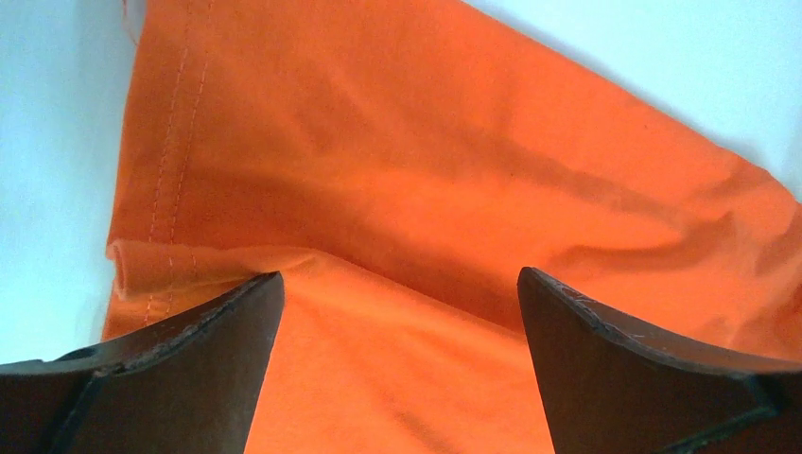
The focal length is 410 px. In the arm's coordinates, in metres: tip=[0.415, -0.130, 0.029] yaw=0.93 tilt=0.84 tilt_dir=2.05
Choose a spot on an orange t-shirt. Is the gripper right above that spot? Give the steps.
Orange t-shirt: at (374, 150)
Going straight down, the gripper lands at: (374, 263)
Error right in the image ≈ -0.001 m
Error up in the image ≈ 0.045 m
Image right, in the arm's axes = (cos(yaw), sin(yaw)) = (cos(0.93), sin(0.93)) = (0.598, 0.802)
Image up, in the arm's axes = (-sin(yaw), cos(yaw)) = (-0.802, 0.598)
Move = error right × image right + error up × image up = -0.001 × (0.598, 0.802) + 0.045 × (-0.802, 0.598) = (-0.037, 0.026) m
Goal = tip + move = (0.415, -0.130) + (-0.037, 0.026) = (0.378, -0.104) m
Distance to move = √((-0.037)² + 0.026²) = 0.045 m
Lined up (within 0.02 m)? 0.045 ≥ 0.02, so no
